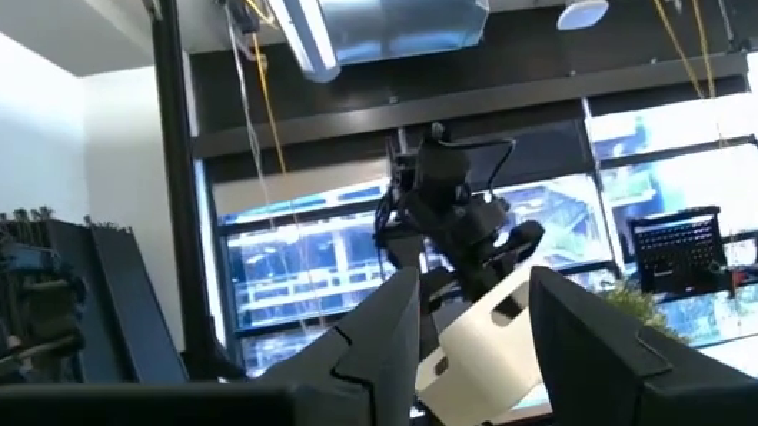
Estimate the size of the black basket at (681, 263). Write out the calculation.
Real size ≈ 46.8 cm
Edges: (637, 261), (723, 247)
Size in the image = √((723 − 637)² + (261 − 247)²) = 87 px
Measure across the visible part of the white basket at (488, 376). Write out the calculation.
Real size ≈ 8.6 cm
Edges: (462, 315), (527, 393)
Size in the image = √((527 − 462)² + (393 − 315)²) = 102 px
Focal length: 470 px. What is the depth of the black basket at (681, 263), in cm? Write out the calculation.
Depth = focal length × real size ÷ size in the image = 470 × 46.8 ÷ 87 = 252.8 cm
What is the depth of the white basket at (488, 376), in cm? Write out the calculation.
Depth = focal length × real size ÷ size in the image = 470 × 8.6 ÷ 102 = 39.6 cm
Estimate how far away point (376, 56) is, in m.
3.162
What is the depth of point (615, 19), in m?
3.645
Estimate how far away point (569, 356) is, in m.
0.081
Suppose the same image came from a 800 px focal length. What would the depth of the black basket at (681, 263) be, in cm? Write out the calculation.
Depth = focal length × real size ÷ size in the image = 800 × 46.8 ÷ 87 = 430.3 cm
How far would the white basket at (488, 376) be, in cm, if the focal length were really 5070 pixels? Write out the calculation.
Depth = focal length × real size ÷ size in the image = 5070 × 8.6 ÷ 102 = 427.5 cm
